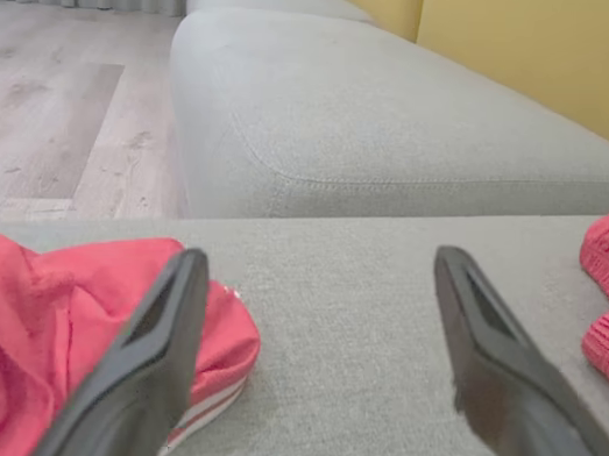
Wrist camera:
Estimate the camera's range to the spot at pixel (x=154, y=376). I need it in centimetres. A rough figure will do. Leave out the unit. 8
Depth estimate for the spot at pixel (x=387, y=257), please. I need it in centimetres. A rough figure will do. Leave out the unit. 36
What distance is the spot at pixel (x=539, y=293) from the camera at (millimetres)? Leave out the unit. 328
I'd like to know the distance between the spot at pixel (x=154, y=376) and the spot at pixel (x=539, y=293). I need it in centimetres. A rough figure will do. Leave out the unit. 30
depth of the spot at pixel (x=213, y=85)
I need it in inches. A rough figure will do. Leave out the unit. 35
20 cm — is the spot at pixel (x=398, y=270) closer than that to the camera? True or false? false
